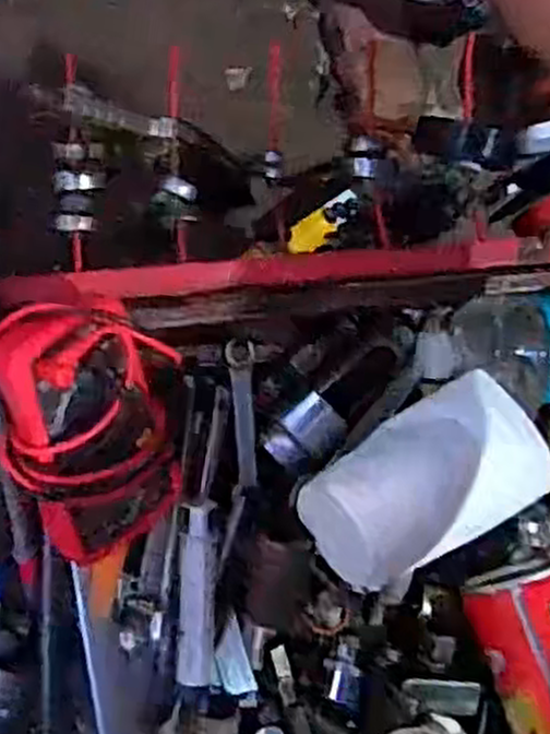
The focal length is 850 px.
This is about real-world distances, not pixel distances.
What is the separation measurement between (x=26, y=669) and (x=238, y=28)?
1043 millimetres

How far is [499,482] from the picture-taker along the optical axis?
48.4 centimetres

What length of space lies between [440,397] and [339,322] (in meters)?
0.070

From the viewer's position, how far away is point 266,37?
1.262 m

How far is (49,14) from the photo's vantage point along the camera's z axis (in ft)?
3.984

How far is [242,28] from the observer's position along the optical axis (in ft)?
4.143

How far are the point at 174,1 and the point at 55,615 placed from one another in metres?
1.057

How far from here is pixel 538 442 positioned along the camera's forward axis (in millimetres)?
489

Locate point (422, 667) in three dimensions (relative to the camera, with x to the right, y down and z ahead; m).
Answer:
(0.082, 0.169, 0.522)

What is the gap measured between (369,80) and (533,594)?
902mm

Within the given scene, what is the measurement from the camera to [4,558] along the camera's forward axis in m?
0.468

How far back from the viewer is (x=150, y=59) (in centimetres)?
128.5

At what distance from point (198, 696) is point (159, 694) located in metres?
0.031

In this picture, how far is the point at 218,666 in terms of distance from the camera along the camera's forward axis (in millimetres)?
520

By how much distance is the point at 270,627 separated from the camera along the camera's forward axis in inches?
20.54

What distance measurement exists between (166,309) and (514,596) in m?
0.244

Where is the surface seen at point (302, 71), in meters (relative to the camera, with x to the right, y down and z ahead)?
(0.040, -0.443, 1.237)

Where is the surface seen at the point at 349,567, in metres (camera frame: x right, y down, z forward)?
(0.036, 0.100, 0.456)
